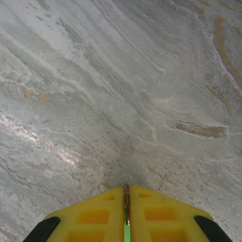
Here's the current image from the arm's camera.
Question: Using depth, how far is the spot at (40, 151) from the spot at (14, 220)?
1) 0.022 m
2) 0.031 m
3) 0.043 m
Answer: 3) 0.043 m

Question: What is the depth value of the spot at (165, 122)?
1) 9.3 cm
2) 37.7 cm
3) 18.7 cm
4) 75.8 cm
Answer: 1) 9.3 cm

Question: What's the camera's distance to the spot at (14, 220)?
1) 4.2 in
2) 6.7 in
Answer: 1) 4.2 in

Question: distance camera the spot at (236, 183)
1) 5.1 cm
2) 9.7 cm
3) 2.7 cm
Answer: 2) 9.7 cm

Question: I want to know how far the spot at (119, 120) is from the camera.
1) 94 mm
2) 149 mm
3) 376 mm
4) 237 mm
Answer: 1) 94 mm

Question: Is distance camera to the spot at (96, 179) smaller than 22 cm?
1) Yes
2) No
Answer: 1) Yes

